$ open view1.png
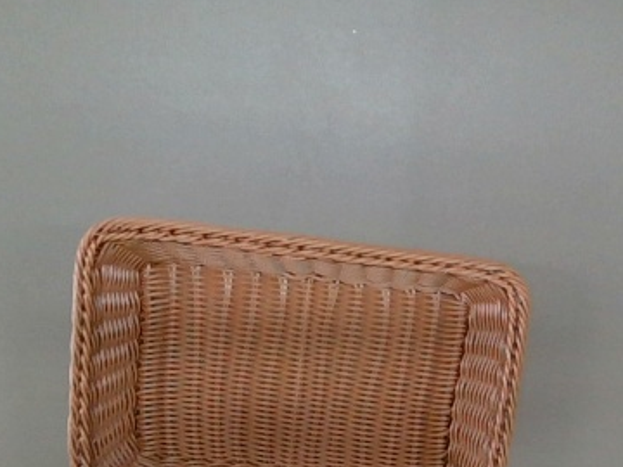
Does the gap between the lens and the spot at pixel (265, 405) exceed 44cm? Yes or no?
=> Yes.
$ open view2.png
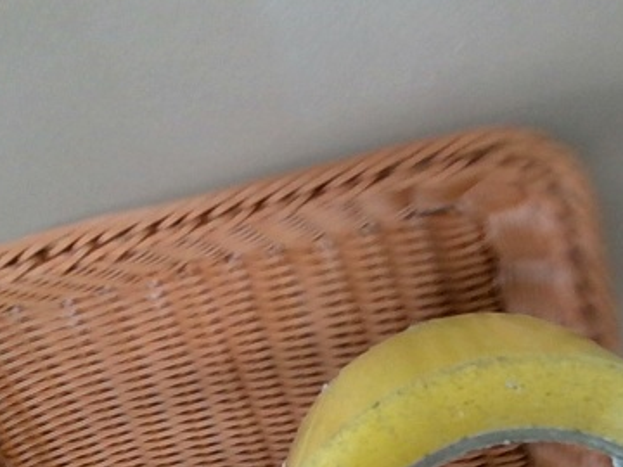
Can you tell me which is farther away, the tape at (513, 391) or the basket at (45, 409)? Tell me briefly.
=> The basket is the more distant one.
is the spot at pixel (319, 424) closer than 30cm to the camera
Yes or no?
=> Yes.
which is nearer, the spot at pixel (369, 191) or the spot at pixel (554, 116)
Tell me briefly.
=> Going with the spot at pixel (369, 191).
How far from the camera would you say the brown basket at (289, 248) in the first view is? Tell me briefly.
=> Approximately 50.5cm.
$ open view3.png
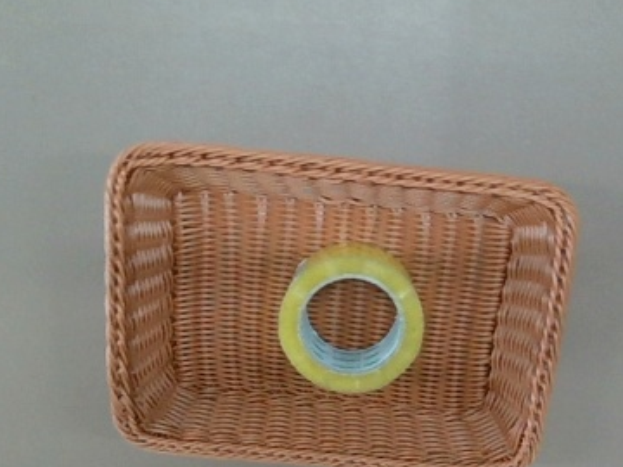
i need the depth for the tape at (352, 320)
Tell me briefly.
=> Maybe 56.2cm.
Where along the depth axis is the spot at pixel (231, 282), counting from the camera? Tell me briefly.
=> It's about 55.8cm away.
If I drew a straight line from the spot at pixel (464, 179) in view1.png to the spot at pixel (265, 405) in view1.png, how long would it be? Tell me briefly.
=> Best guess: 25.3cm.
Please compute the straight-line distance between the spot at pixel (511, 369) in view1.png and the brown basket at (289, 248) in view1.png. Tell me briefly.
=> Best guess: 19.5cm.
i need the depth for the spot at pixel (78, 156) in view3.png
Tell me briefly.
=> 55.0cm.
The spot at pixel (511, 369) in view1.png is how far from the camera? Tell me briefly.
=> 50.7cm or so.
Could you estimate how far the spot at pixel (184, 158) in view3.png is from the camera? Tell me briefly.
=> About 48.8cm.
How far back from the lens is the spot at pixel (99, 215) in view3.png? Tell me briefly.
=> Depth: 55.8cm.
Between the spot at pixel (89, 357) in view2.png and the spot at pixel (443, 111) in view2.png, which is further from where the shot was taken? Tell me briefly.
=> That's the spot at pixel (89, 357) in view2.png.
